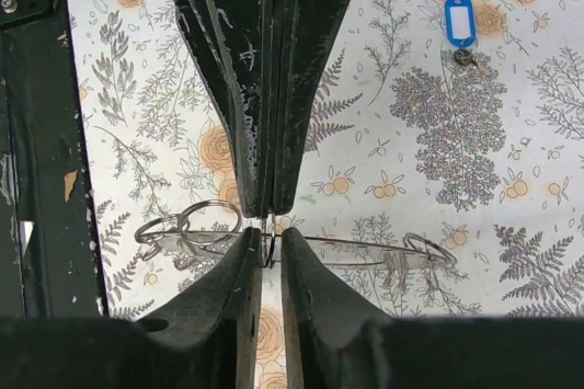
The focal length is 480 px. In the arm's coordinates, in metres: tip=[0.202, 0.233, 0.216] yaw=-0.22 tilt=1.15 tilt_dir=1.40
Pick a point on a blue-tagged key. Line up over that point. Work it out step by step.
Blue-tagged key: at (460, 10)
Going straight down, the gripper lands at: (306, 279)
Offset right in the picture ≈ 0.131 m
Offset up in the picture ≈ 0.215 m
Picture right, in the arm's axes = (cos(yaw), sin(yaw)) = (cos(-0.22), sin(-0.22)) = (0.976, -0.218)
Picture up, in the arm's axes = (-sin(yaw), cos(yaw)) = (0.218, 0.976)
Move = offset right * picture right + offset up * picture up = 0.131 * (0.976, -0.218) + 0.215 * (0.218, 0.976) = (0.175, 0.181) m
Goal = tip + move = (0.202, 0.233) + (0.175, 0.181) = (0.377, 0.414) m
Length of the move = sqrt(0.175^2 + 0.181^2) = 0.252 m
Lined up to begin with (within 0.02 m)? 0.252 >= 0.02, so no
